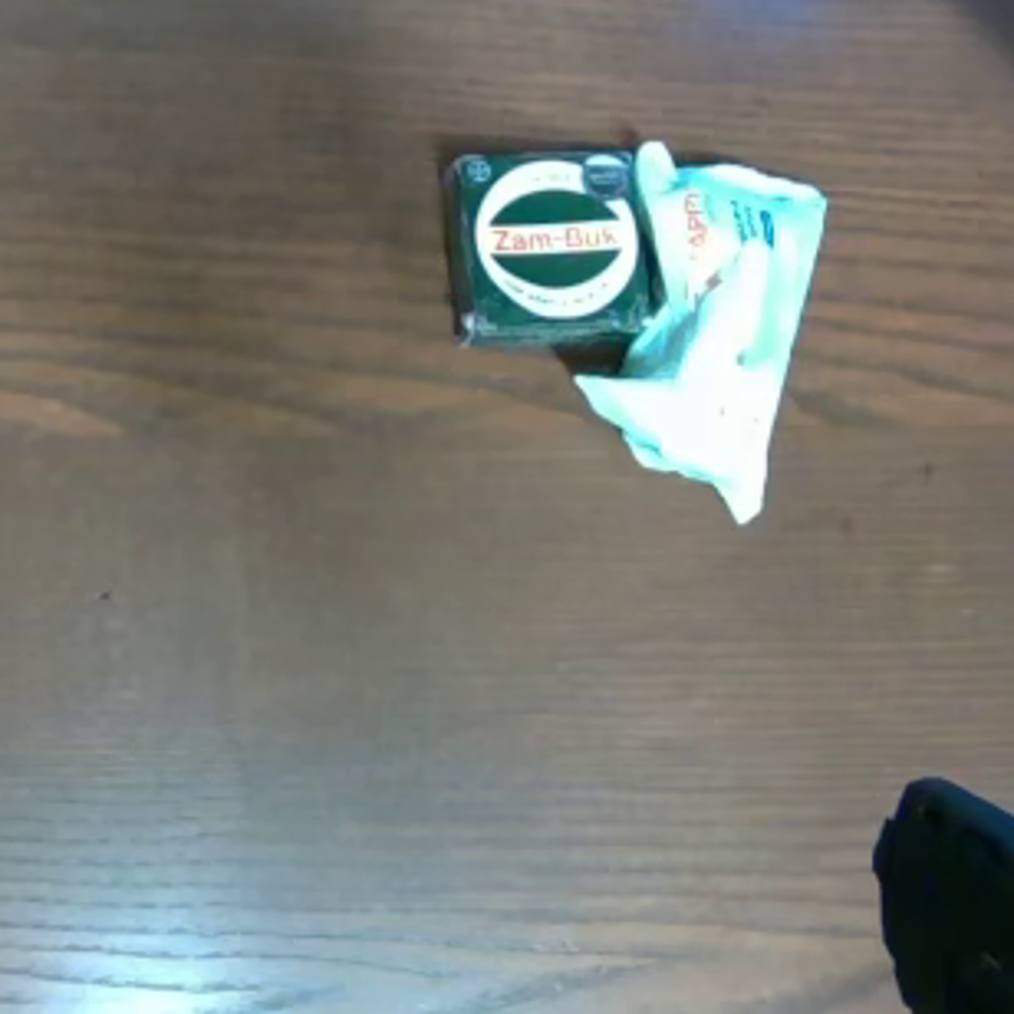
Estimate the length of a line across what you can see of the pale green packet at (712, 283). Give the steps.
Real size ≈ 10.9 cm
Opposite edges: (662, 470), (743, 168)
Apparent size = sqrt((743 - 662)^2 + (470 - 168)^2) = 313 px
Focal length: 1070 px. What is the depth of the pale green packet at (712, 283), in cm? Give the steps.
Distance = focal length * real size / apparent size = 1070 * 10.9 / 313 = 37.3 cm
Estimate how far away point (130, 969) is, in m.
0.34
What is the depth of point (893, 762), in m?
0.37
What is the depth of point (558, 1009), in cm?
34.7
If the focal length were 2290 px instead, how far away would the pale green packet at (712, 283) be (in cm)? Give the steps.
Distance = focal length * real size / apparent size = 2290 * 10.9 / 313 = 79.7 cm
